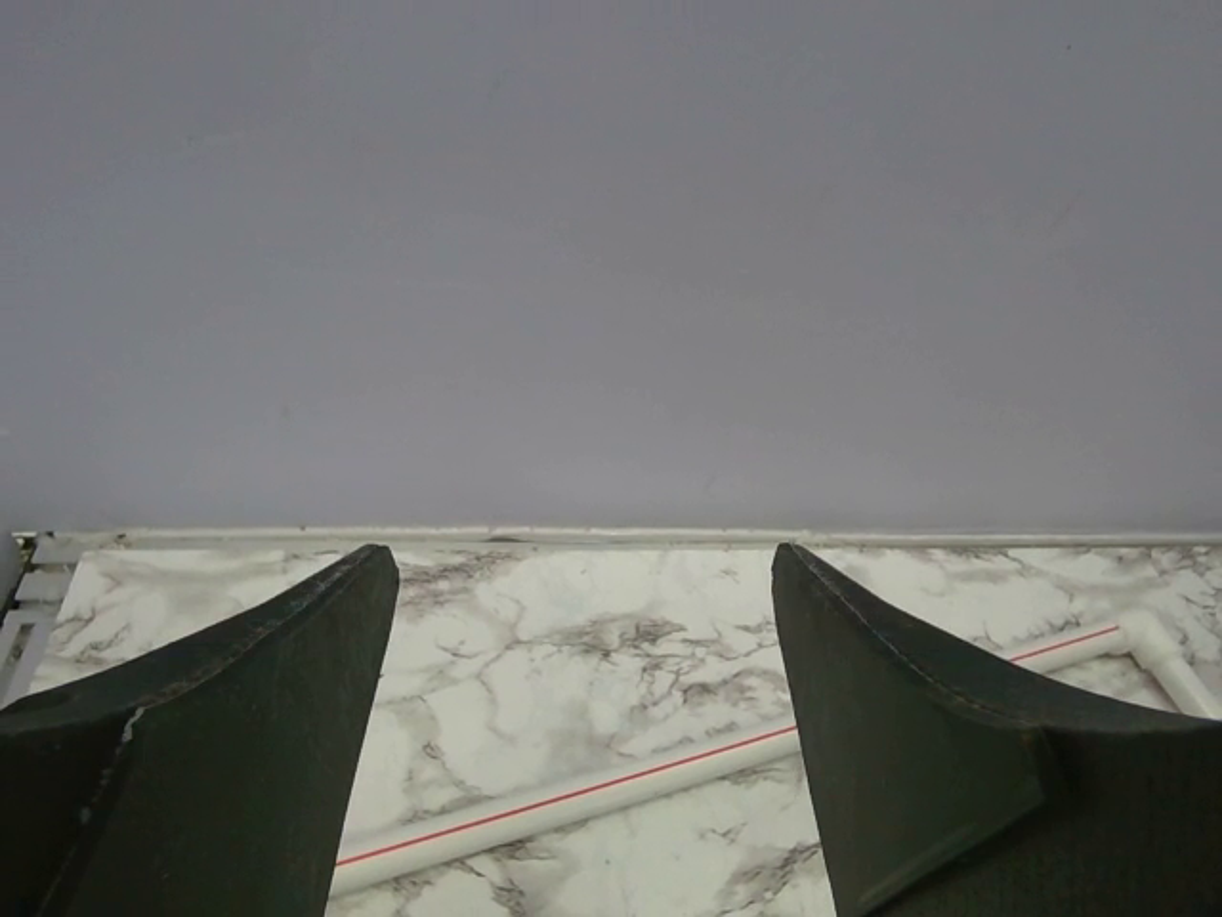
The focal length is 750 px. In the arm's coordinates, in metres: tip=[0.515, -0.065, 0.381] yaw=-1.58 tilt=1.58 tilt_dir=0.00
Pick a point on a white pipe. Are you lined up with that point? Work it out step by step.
White pipe: at (443, 839)
Spot straight below the gripper: (486, 911)
Error right in the picture ≈ -0.029 m
Error up in the picture ≈ 0.037 m
Picture right, in the arm's axes = (cos(yaw), sin(yaw)) = (cos(-1.58), sin(-1.58)) = (-0.009, -1.000)
Picture up, in the arm's axes = (-sin(yaw), cos(yaw)) = (1.000, -0.009)
Move = error right * picture right + error up * picture up = -0.029 * (-0.009, -1.000) + 0.037 * (1.000, -0.009) = (0.037, 0.029) m
New position = tip + move = (0.515, -0.065) + (0.037, 0.029) = (0.552, -0.036) m
Distance to move = sqrt(0.037^2 + 0.029^2) = 0.047 m
Lined up (within 0.02 m)? 0.047 >= 0.02, so no
